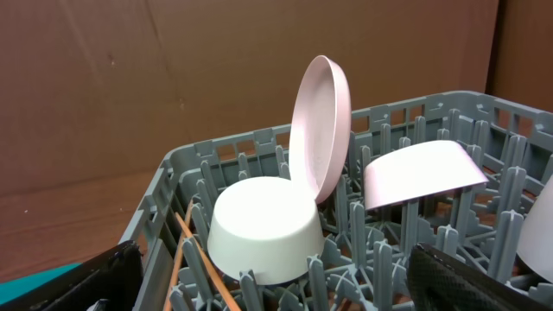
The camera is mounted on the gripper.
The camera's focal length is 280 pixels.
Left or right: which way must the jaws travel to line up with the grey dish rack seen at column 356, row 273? Right.
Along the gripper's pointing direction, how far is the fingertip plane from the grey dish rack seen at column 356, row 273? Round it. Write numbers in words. Fourteen centimetres.
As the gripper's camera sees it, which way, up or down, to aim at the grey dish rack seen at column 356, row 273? Down.
